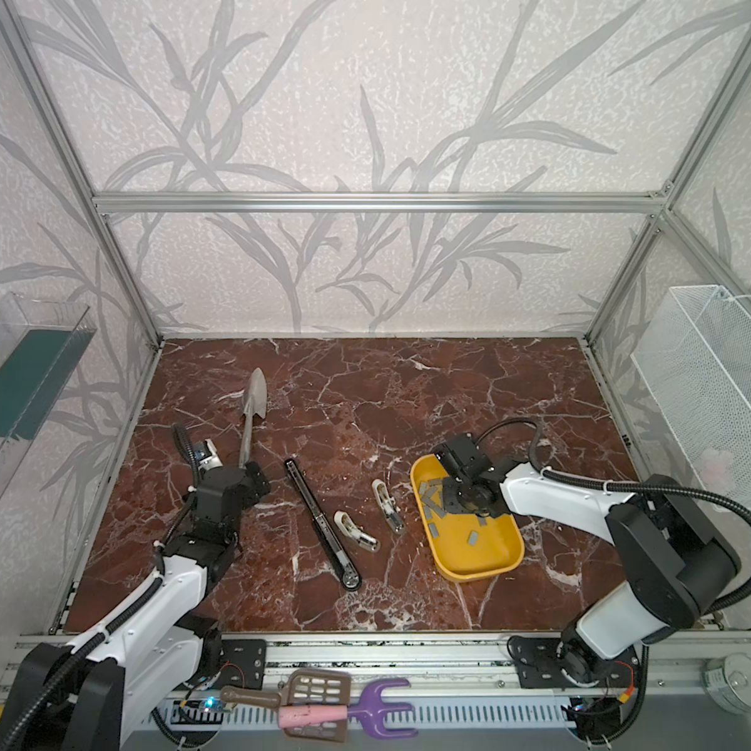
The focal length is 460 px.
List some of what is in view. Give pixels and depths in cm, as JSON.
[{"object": "purple toy fork pink handle", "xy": [372, 708], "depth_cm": 69.3}, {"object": "brown toy spatula", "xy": [303, 687], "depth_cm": 74.0}, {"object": "round grey metal disc", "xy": [740, 683], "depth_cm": 69.1}, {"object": "white slotted cable duct", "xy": [535, 713], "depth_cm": 72.0}, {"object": "grey toy trowel", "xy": [256, 402], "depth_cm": 107.4}]
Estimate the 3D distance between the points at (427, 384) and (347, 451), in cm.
27.6
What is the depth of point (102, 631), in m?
0.469
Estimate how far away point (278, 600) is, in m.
0.825
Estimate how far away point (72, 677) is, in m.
0.446
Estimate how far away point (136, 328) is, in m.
1.195
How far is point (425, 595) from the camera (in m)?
0.829
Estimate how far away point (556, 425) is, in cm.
106.9
